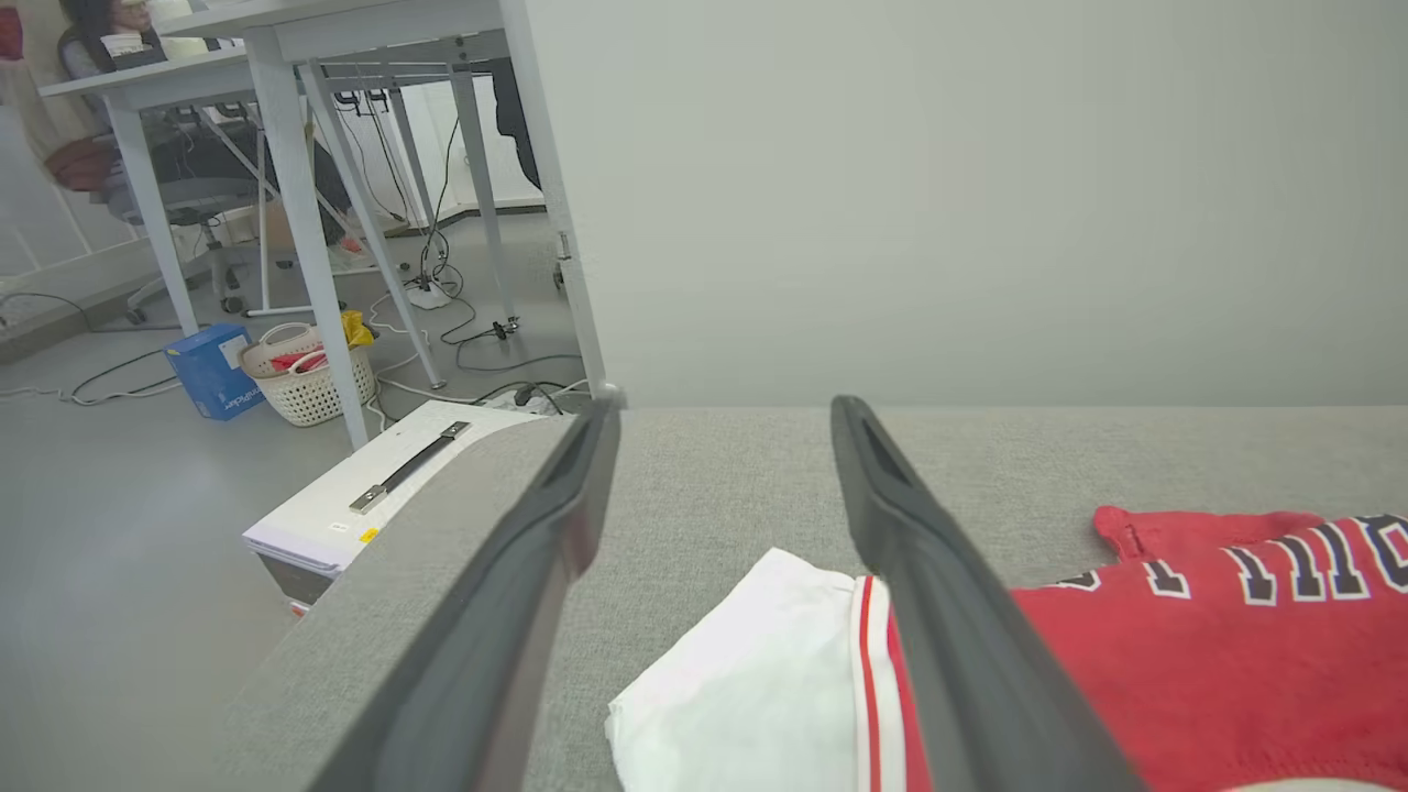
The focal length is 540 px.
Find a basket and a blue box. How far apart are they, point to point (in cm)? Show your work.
Basket: at (300, 392), depth ≈ 120.1 cm
Blue box: at (202, 355), depth ≈ 124.7 cm
Gap across the image ≈ 29.9 cm
Depth gap = 124.7 - 120.1 = 4.6 cm
Distance = √(gap across the image² + depth gap²) = √(29.9² + 4.6²) = 30.3 cm
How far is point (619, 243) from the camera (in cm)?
64.5
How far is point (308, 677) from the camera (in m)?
0.28
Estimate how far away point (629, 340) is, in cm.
71.3
